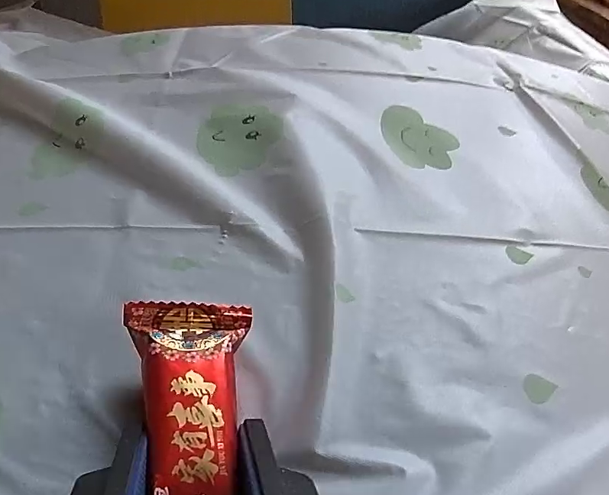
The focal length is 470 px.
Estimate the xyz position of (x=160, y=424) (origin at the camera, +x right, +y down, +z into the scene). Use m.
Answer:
(-0.033, 0.042, 0.102)

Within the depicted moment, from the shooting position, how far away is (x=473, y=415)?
0.13 meters

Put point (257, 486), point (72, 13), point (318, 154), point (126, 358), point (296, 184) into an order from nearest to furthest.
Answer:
point (257, 486), point (126, 358), point (296, 184), point (318, 154), point (72, 13)

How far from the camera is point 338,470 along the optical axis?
110 mm

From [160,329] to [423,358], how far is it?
8.0 cm

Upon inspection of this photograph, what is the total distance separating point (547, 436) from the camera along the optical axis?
121mm

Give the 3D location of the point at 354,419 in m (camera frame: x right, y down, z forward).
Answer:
(0.015, 0.046, 0.122)

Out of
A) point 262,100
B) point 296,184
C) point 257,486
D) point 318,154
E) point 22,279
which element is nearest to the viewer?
point 257,486

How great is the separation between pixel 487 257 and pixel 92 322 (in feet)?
0.49

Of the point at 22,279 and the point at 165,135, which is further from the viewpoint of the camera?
the point at 165,135

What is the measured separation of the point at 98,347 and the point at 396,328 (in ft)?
0.31

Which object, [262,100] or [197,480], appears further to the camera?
[262,100]

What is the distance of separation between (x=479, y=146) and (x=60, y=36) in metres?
0.67

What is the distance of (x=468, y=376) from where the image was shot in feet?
0.45

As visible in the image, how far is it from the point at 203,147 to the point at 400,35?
255mm

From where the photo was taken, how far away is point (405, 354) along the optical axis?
0.14m

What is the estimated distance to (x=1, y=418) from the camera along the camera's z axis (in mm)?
109

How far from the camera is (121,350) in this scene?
133mm

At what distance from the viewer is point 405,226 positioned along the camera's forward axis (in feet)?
0.62

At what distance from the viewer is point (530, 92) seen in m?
0.32

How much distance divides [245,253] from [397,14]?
82.2 centimetres

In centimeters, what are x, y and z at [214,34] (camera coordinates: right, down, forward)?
(-6.7, -18.1, 36.4)

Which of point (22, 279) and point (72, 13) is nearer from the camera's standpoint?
point (22, 279)
